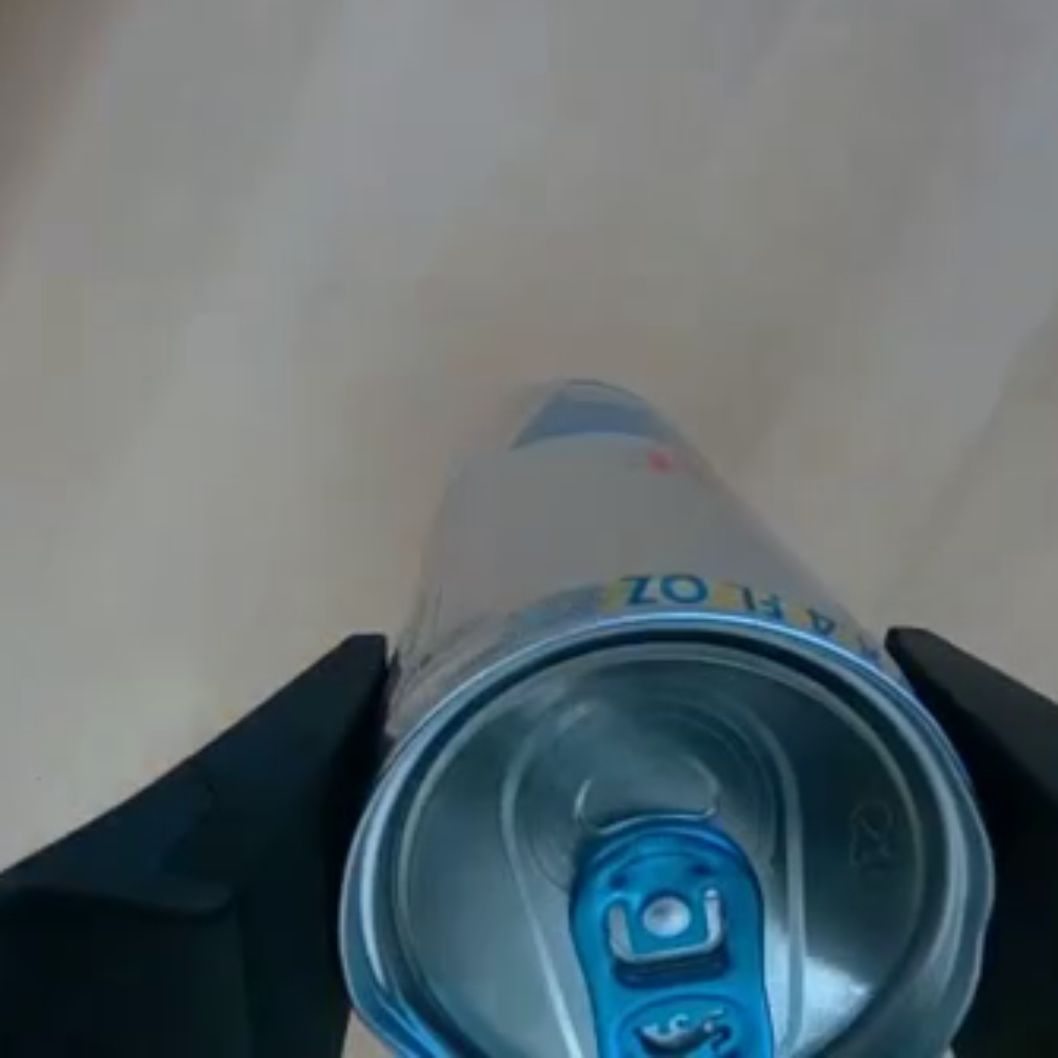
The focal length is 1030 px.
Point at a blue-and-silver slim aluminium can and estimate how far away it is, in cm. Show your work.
Location: (674, 873)
Edges: (386, 720), (930, 720)
Apparent size = 930 − 386 = 544 px
Physical size ≈ 4.2 cm
Distance = focal length × physical size / apparent size = 1030 × 4.2 / 544 = 8.0 cm
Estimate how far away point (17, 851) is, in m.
0.27
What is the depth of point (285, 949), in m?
0.06
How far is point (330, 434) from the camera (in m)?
0.25
